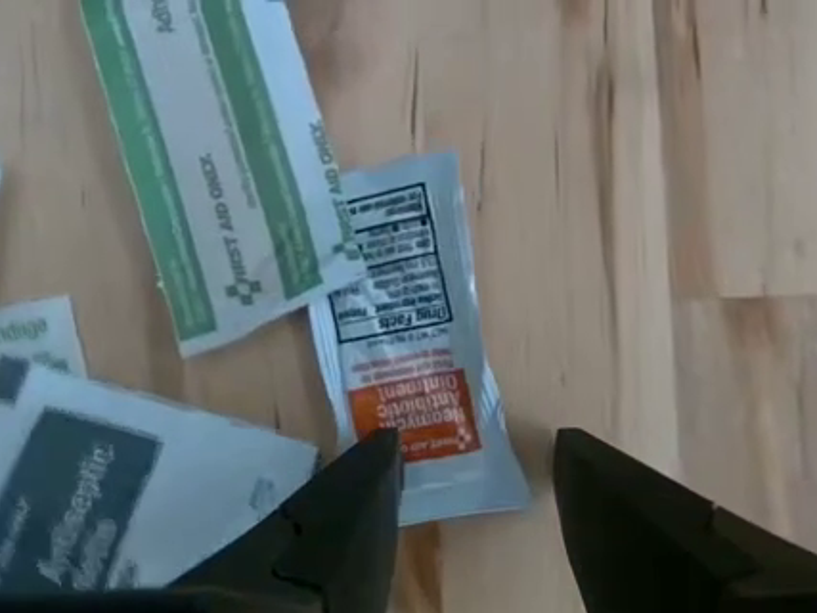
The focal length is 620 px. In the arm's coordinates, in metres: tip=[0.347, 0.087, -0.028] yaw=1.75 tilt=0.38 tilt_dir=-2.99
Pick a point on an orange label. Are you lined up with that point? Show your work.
Orange label: pixel (418, 414)
Going straight down, the gripper lands at: (485, 450)
Offset right in the image ≈ -0.011 m
Offset up in the image ≈ 0.008 m
Image right, in the arm's axes = (cos(yaw), sin(yaw)) = (cos(1.75), sin(1.75)) = (-0.178, 0.984)
Image up, in the arm's axes = (-sin(yaw), cos(yaw)) = (-0.984, -0.178)
Move = offset right · image right + offset up · image up = -0.011 · (-0.178, 0.984) + 0.008 · (-0.984, -0.178) = (-0.006, -0.012) m
Goal = tip + move = (0.347, 0.087) + (-0.006, -0.012) = (0.341, 0.075) m
Length of the move = √((-0.006)² + (-0.012)²) = 0.013 m
Lined up (within 0.02 m)? 0.013 < 0.02, so yes
